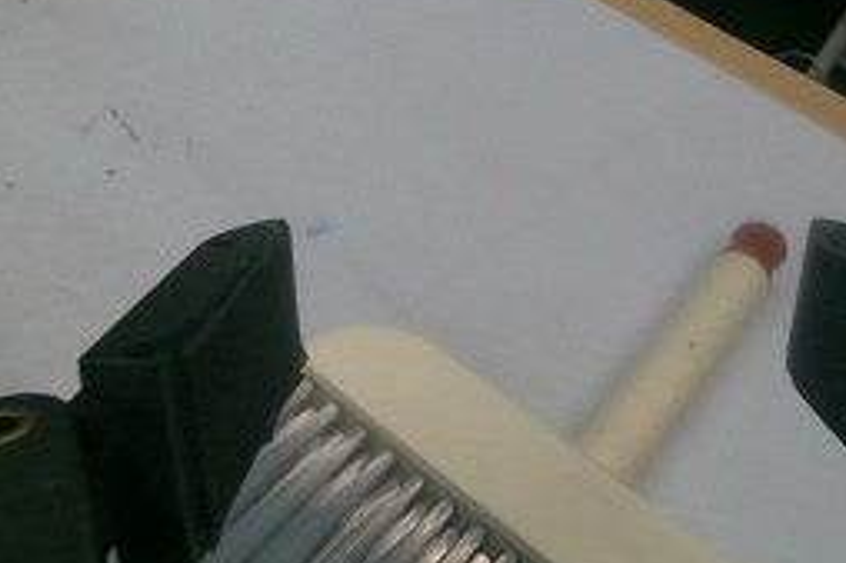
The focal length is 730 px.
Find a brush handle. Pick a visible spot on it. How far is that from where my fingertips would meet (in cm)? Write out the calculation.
Where the fingertips would meet: at (545, 285), depth ≈ 11.2 cm
Brush handle: at (634, 421), depth ≈ 22.6 cm
Ahead = object depth - fingertip depth = 22.6 - 11.2 = 11.4 cm
Right of the fingertips ≈ 3.7 cm
Down from the fingertips ≈ 4.9 cm
Straight-line distance = √(ahead² + right² + down²) = √(11.4² + 3.7² + 4.9²) = 12.9 cm
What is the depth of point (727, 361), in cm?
25.7
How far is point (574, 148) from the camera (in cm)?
32.9
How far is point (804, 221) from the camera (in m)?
0.33
